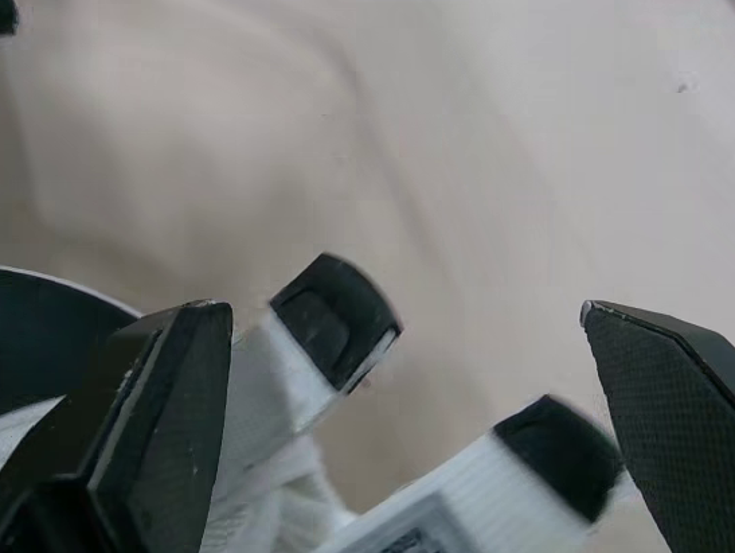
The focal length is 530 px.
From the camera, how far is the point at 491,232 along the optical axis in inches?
7.89

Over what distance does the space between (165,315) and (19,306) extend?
0.256ft

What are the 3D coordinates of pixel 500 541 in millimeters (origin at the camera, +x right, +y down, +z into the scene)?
(22, 45, 90)

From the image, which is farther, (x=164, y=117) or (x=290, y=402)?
(x=164, y=117)

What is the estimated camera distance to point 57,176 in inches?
6.25

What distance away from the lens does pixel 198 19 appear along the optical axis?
19.7 cm

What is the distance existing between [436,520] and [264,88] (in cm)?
16.0

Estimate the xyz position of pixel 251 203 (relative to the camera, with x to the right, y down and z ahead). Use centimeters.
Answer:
(-3.9, -2.4, 17.5)

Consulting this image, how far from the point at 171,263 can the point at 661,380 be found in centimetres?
13.3

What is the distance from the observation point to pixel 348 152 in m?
0.195

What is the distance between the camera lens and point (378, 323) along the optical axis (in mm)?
104

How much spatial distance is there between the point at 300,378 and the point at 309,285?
18 mm

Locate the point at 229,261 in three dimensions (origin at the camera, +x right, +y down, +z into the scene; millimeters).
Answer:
(-44, -5, 166)

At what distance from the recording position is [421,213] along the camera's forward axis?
0.638ft

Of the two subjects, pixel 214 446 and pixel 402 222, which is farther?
pixel 402 222

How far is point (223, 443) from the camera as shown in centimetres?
10.1

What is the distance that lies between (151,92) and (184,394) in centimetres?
14.3

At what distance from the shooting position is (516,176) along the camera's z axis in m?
0.216

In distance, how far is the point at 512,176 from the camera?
0.215 meters

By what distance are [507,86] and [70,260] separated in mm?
189
